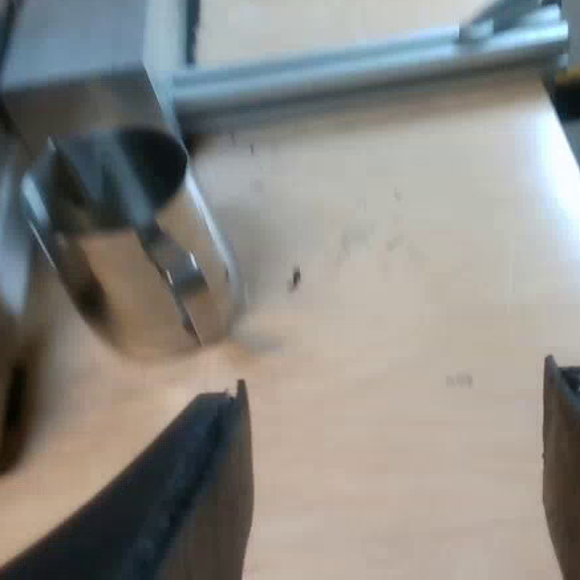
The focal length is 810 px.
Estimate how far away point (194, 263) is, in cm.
32.6
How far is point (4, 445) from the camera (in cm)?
36.8
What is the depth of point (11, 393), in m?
0.387
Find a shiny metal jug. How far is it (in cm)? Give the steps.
Pixel: (151, 297)
Opposite edges: (84, 137), (181, 349)
Apparent size = √((181 − 84)² + (349 − 137)²) = 233 px
Actual size ≈ 10.7 cm
Depth = focal length × actual size / apparent size = 810 × 10.7 / 233 = 37.2 cm
